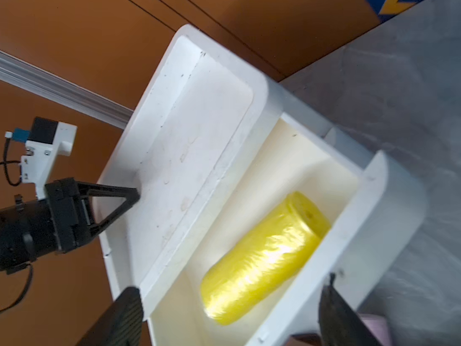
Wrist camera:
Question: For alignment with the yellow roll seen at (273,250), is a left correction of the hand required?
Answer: no

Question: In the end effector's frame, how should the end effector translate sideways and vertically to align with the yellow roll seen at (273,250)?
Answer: Right by 36 millimetres, down by 90 millimetres.

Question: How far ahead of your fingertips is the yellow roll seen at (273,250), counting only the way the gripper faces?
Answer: Approx. 109 millimetres.

